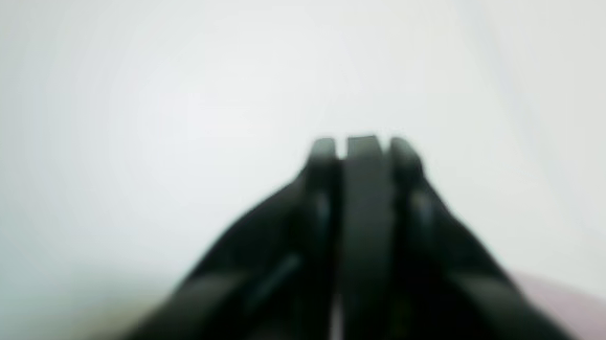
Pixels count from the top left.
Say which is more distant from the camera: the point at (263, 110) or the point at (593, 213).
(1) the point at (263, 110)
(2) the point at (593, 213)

2

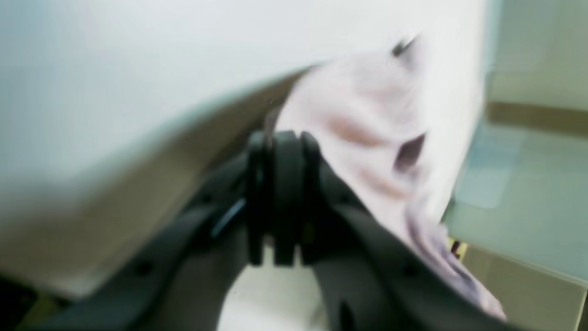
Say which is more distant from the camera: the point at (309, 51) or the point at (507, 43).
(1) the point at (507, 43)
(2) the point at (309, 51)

1

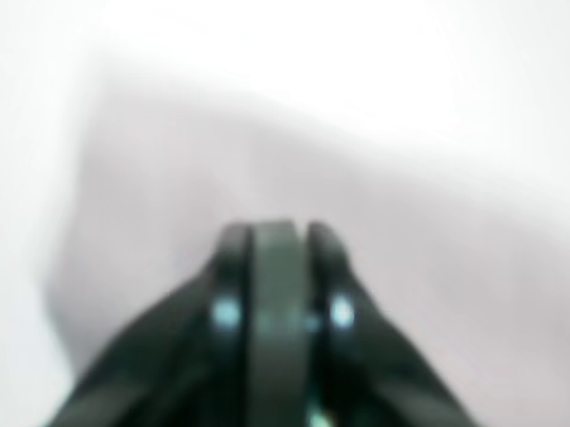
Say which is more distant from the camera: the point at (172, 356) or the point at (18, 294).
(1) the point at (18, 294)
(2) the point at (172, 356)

1

